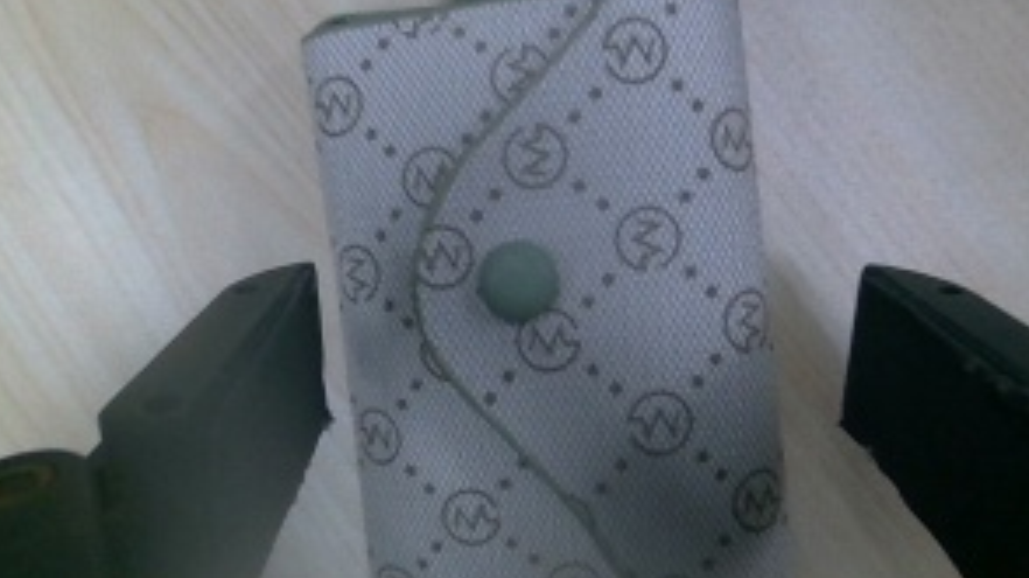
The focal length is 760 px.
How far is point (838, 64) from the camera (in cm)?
11.9
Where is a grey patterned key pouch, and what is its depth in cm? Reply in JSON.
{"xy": [537, 152], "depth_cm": 9.9}
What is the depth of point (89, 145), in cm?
13.8
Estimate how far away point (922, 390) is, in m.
0.081
